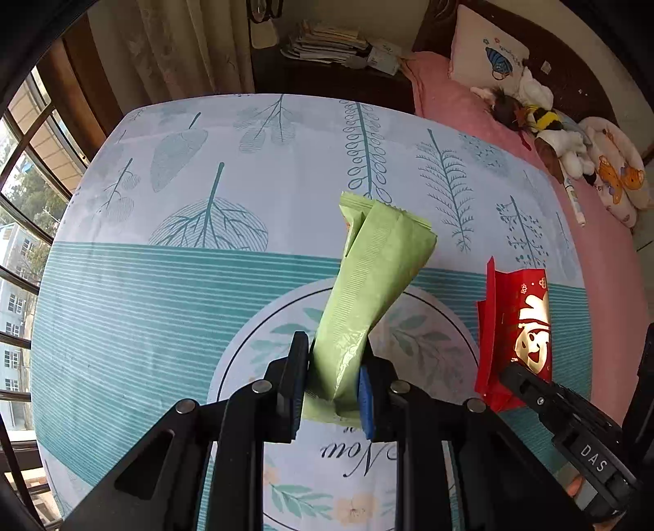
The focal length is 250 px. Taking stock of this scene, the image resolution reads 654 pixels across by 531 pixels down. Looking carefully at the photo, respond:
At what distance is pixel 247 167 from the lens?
0.621 feet

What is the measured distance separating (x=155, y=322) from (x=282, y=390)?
120 millimetres

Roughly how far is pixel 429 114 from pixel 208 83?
65.0 centimetres

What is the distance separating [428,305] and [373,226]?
3.33 inches

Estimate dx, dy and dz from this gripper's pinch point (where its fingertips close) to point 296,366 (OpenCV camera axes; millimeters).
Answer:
(-11, -1, -41)

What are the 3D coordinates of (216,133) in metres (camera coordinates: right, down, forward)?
(-0.108, -0.140, 0.201)

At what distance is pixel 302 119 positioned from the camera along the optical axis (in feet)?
0.71

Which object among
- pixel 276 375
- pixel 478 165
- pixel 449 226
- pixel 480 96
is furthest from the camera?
pixel 480 96

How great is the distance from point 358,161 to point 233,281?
145 millimetres

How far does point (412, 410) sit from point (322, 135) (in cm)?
22.9

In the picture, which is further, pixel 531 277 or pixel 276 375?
pixel 531 277

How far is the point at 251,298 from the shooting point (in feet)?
0.51

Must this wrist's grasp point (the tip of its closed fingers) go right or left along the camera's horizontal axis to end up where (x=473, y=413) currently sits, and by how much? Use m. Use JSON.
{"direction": "right", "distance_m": 0.047}

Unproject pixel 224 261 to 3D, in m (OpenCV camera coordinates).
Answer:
(-0.069, -0.010, 0.161)

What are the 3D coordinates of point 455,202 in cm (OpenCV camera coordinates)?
(12.0, -6.8, 20.3)

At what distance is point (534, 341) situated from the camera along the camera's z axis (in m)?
0.12

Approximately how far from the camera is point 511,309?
135 millimetres

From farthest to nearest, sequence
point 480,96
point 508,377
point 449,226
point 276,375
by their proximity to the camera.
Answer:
point 480,96
point 449,226
point 508,377
point 276,375

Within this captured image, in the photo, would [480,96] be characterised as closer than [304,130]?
No

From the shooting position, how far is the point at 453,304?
16.9cm

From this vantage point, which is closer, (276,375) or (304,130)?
(276,375)

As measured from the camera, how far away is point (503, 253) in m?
0.19

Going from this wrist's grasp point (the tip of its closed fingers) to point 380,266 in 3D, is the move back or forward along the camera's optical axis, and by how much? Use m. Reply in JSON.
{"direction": "back", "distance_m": 0.024}

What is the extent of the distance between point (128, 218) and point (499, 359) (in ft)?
0.99

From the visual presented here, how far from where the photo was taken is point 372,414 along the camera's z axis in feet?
0.23

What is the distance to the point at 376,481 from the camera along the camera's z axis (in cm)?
12.2

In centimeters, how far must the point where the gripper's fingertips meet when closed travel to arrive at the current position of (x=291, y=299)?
4.0
